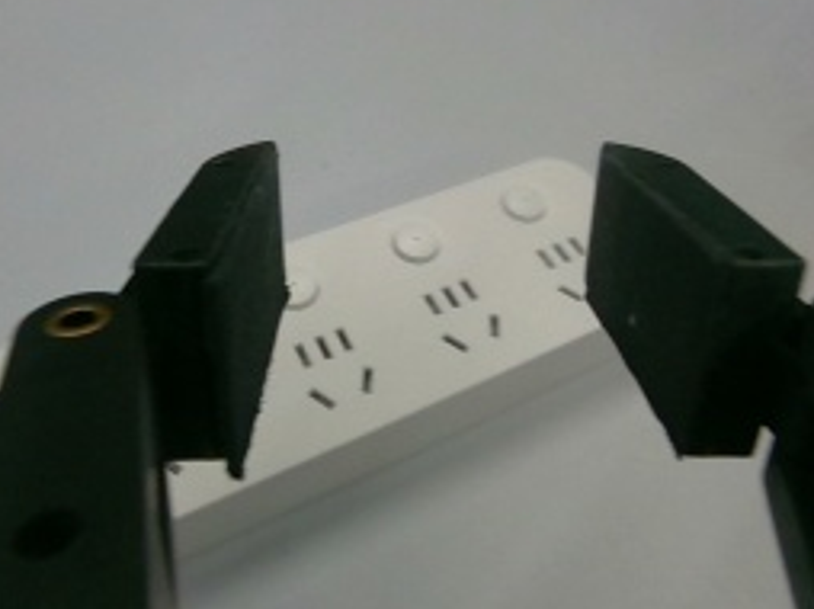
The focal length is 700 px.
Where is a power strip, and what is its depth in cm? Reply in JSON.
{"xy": [440, 325], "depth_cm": 20.9}
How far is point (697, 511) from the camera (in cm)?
21.1
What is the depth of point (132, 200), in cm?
26.7
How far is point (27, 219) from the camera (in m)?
0.26
